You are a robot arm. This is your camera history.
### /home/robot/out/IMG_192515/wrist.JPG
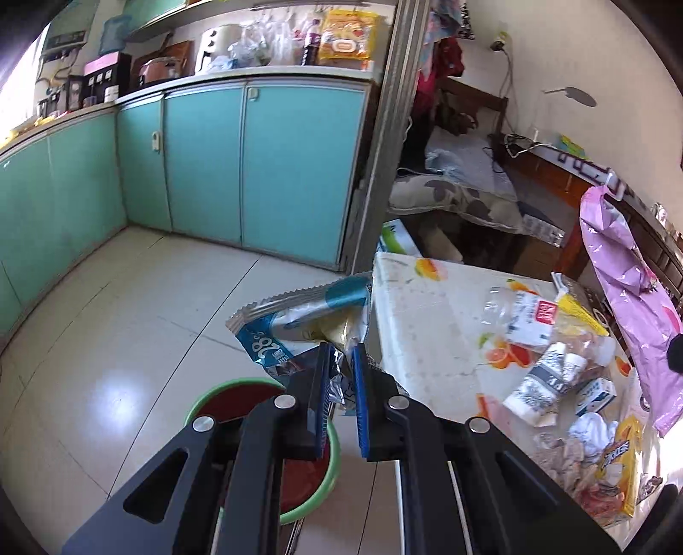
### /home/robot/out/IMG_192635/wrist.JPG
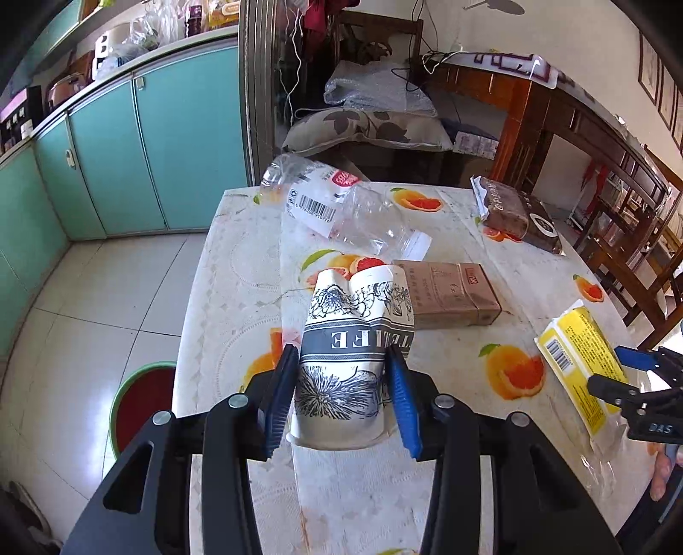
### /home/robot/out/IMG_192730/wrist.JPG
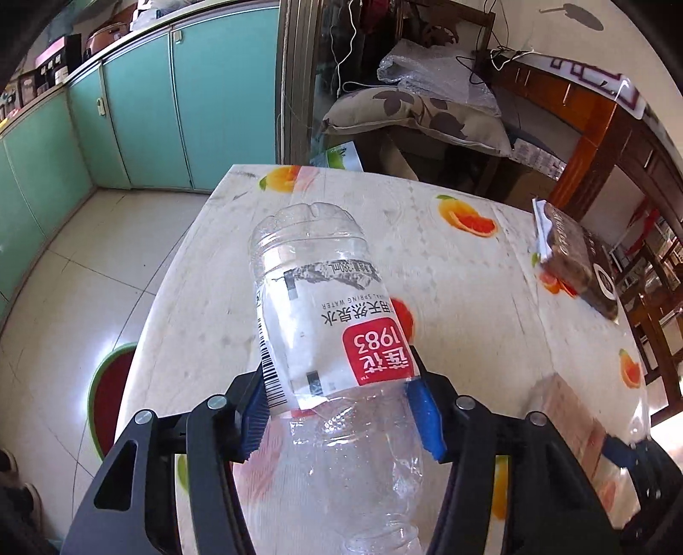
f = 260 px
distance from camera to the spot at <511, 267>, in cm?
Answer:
roughly 21.2cm
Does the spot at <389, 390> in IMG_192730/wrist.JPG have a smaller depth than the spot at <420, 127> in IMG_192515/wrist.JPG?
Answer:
yes
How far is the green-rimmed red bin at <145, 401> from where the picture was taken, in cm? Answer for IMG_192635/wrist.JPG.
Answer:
roughly 34.1cm
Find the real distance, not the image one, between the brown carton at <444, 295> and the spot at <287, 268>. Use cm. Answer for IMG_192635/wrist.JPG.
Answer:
roughly 13.5cm
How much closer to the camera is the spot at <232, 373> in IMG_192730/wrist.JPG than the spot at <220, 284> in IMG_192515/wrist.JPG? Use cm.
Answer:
79.1cm
